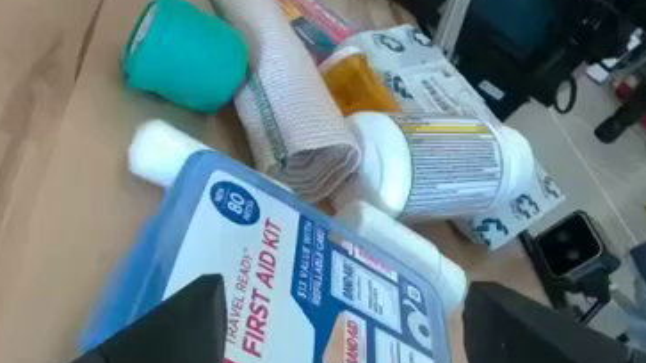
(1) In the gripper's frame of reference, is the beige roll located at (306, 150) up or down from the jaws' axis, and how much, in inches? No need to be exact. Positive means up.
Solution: -1
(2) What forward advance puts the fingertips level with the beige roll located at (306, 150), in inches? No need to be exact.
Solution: 9
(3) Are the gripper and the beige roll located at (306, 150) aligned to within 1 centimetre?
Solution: No
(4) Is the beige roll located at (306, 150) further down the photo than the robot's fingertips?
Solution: No
